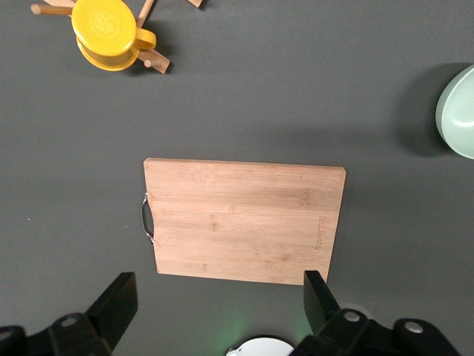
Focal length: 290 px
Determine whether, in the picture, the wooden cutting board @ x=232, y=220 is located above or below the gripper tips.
above
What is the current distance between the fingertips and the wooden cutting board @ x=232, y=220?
33.9 centimetres
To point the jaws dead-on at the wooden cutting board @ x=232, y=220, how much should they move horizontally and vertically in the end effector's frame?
0.1 centimetres left, 3.6 centimetres down
